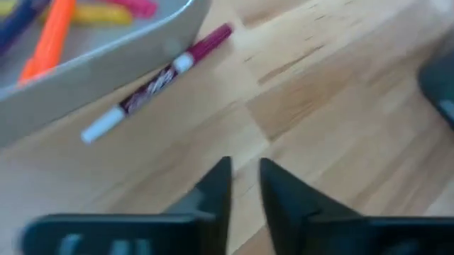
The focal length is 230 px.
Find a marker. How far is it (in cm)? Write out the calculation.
Pixel: (135, 101)
Edges: (83, 141), (230, 27)
Size in pixels = sqrt((230 - 83)^2 + (141 - 27)^2) = 186 px
True size: about 13.8 cm
Depth = focal length * true size / size in pixels = 230 * 13.8 / 186 = 17.1 cm
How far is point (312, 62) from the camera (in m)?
0.208
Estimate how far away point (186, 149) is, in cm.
16.4
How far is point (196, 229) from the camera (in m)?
0.035
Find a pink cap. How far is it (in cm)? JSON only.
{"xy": [202, 48], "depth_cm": 17.4}
